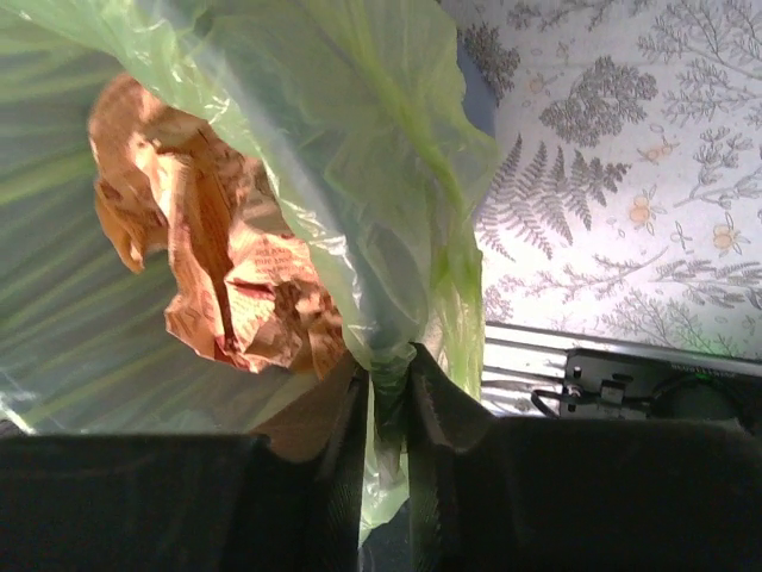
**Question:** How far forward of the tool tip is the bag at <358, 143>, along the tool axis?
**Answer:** 1.9cm

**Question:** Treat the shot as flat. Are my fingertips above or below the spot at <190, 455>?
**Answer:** above

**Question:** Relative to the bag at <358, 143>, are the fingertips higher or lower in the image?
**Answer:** lower

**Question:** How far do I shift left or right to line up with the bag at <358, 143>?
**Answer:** 0.6cm to the left

